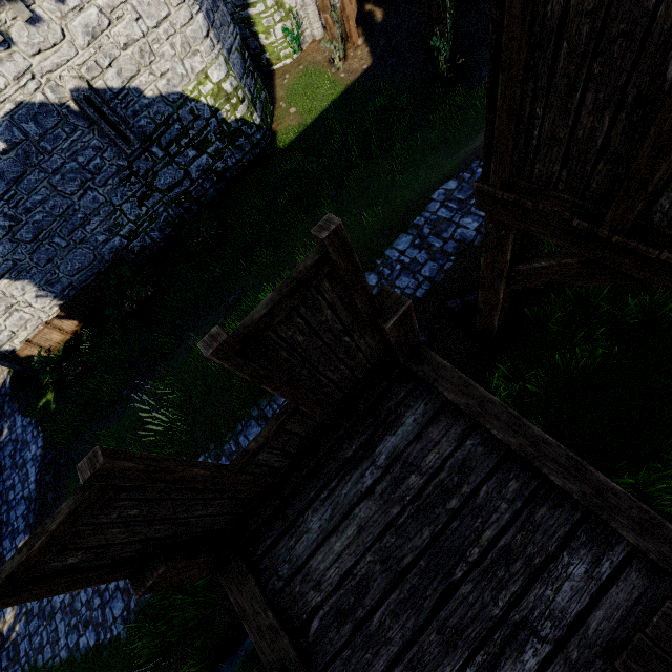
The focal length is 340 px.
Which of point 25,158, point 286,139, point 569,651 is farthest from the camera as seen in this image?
point 286,139

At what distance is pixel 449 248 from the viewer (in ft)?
23.1

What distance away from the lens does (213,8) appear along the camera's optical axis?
12523 mm

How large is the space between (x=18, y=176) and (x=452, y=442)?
1507 cm

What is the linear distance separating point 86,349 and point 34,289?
9.33ft

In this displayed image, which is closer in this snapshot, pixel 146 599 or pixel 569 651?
pixel 569 651

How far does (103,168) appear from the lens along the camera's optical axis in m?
12.2

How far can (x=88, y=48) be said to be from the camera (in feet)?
34.0

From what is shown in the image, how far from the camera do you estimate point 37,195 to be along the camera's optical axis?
37.6 ft

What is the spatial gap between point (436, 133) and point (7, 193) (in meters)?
14.3

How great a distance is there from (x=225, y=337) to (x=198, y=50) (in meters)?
15.2

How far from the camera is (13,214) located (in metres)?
11.3

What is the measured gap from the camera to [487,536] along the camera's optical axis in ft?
9.89

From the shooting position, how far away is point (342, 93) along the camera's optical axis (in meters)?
15.5

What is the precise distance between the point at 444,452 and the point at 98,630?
34.9ft

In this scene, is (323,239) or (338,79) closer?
(323,239)

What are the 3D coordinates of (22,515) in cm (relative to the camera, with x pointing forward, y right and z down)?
(1134, -1058, 604)

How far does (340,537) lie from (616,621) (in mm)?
2250

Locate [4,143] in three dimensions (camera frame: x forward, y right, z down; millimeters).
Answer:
(10305, -10160, -5909)

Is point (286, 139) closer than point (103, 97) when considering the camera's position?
No

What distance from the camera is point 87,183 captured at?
1217 cm

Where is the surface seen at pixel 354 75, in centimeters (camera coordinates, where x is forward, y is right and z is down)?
(1584, 87, -1230)

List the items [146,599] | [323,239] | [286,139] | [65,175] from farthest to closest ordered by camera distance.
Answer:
[286,139], [65,175], [146,599], [323,239]
